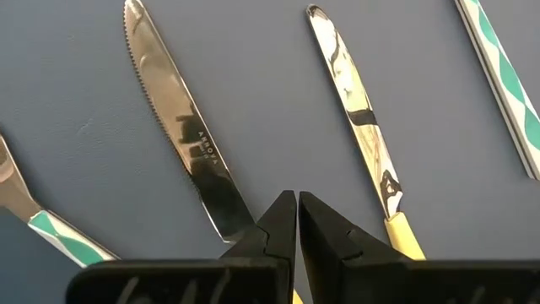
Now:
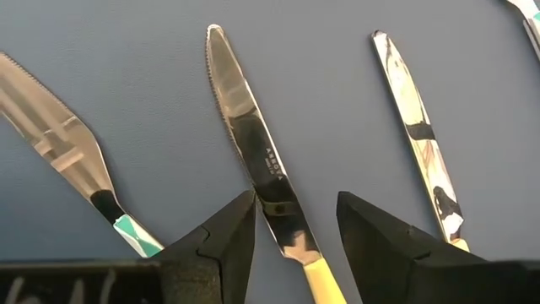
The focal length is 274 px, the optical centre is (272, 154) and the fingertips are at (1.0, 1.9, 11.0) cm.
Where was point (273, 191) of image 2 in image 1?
[207, 175]
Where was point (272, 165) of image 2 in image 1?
[206, 149]
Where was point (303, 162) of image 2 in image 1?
[239, 144]
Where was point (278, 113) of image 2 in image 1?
[210, 95]
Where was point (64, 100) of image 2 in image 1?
out of view
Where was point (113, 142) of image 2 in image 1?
[30, 141]
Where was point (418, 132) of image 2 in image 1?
[361, 118]
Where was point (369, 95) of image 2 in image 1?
[308, 77]
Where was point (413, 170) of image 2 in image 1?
[356, 154]
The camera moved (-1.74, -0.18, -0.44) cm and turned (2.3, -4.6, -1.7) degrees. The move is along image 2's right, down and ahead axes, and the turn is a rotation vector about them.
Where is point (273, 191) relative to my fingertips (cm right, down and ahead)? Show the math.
Same point in image 1: (207, 175)
Lens distortion: small
Corrected for the turn = (207, 175) rotated by (-2.3, 4.6, 1.7) degrees = (229, 184)
Disparity in x = 229 - 273 = -44 px
Pixels from centre = 229 - 272 = -43 px
Depth = (focal length * move right - pixels from centre * move ahead) / disparity = (274 * (-1.74) - (-43) * (-0.44)) / (-44) = (-476.76 - 18.92) / (-44) = -495.68 / (-44) = 11.3 cm
Right of the camera = (x - centre x) * depth / focal length = (273 - 272) * 11.3 / 274 = 0.0 cm
Down from the camera = (y - centre y) * depth / focal length = (191 - 154) * 11.3 / 274 = 1.5 cm
From the fingertips = (right, down, depth) - fingertips = (0.0, 1.5, 11.3) - (1.0, 1.9, 11.0) = (-1.0, -0.4, 0.3) cm
Would the fingertips close on that exact spot? yes
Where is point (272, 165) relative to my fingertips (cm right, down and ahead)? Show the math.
Same point in image 1: (206, 149)
Lens distortion: small
Corrected for the turn = (206, 149) rotated by (-2.3, 4.6, 1.7) degrees = (229, 158)
Disparity in x = 229 - 272 = -43 px
Pixels from centre = 229 - 272 = -43 px
Depth = (focal length * move right - pixels from centre * move ahead) / disparity = (274 * (-1.74) - (-43) * (-0.44)) / (-43) = (-476.76 - 18.92) / (-43) = -495.68 / (-43) = 11.5 cm
Right of the camera = (x - centre x) * depth / focal length = (272 - 272) * 11.5 / 274 = 0.0 cm
Down from the camera = (y - centre y) * depth / focal length = (165 - 154) * 11.5 / 274 = 0.5 cm
From the fingertips = (right, down, depth) - fingertips = (0.0, 0.5, 11.5) - (1.0, 1.9, 11.0) = (-1.0, -1.4, 0.5) cm
Would the fingertips close on that exact spot? maybe
